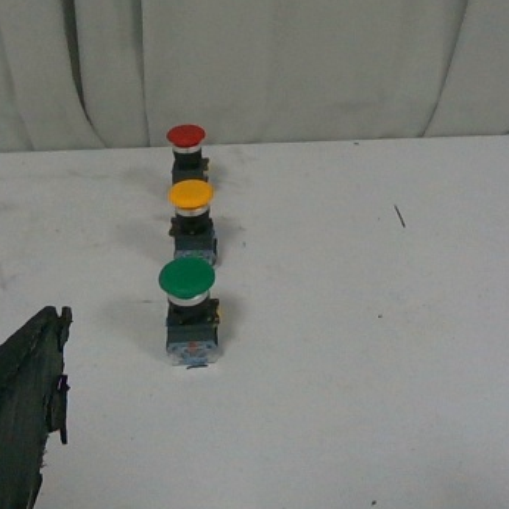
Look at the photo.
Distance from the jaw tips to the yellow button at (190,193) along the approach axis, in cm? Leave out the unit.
33.2

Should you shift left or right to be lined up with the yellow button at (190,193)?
left

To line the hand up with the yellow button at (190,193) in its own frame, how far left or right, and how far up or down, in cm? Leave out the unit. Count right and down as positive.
(-4.3, 18.1)

